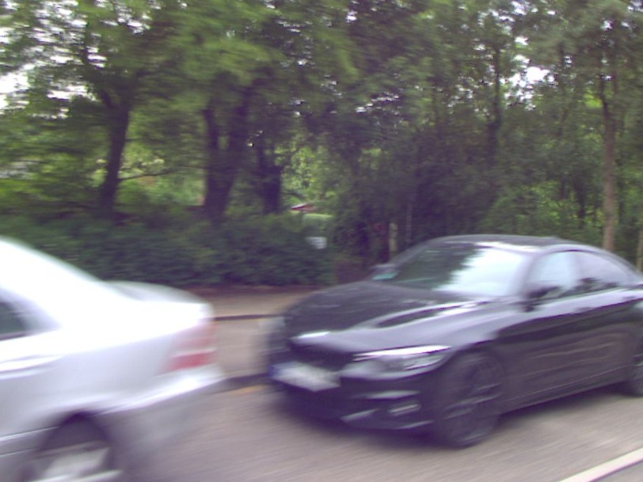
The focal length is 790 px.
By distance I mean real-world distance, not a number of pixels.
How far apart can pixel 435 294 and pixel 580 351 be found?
1.40m

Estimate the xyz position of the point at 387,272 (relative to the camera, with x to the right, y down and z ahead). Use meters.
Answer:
(0.58, 0.27, 7.14)

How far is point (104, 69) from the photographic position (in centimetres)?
1323

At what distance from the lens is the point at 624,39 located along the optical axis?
16.4 m

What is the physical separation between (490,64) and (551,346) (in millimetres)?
16394

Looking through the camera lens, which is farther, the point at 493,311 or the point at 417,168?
the point at 417,168

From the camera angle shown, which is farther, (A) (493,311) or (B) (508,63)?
(B) (508,63)

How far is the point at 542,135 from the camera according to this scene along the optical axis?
23.9 meters

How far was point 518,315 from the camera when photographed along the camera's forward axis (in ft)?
20.0

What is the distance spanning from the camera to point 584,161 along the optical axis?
26.2m

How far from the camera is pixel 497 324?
5.74 metres

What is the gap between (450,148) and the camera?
2583cm

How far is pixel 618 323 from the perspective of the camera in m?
6.93

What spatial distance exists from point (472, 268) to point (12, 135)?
39.9ft

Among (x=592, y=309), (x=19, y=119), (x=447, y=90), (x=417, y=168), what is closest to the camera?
(x=592, y=309)

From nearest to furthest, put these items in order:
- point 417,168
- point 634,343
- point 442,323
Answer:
point 442,323 → point 634,343 → point 417,168

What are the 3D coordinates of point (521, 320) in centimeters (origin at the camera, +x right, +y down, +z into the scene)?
(145, 56, 590)

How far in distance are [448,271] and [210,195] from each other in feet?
43.2

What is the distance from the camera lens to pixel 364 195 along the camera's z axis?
29.0 m

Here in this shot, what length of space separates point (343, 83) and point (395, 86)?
1986mm

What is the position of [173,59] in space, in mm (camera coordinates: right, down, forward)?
(-2683, -3150, 13959)

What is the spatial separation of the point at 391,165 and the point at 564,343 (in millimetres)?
26318
